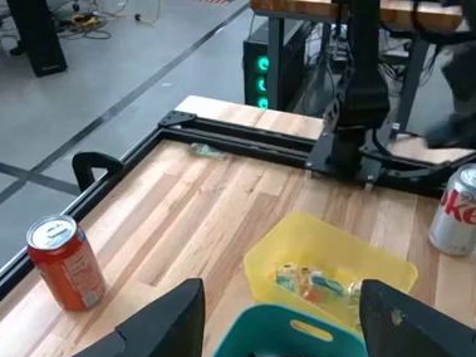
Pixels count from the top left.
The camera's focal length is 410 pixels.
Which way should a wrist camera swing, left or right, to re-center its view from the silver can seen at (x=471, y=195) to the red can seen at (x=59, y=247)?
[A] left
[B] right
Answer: A
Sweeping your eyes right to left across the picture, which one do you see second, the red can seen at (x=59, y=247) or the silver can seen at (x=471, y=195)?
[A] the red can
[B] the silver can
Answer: A
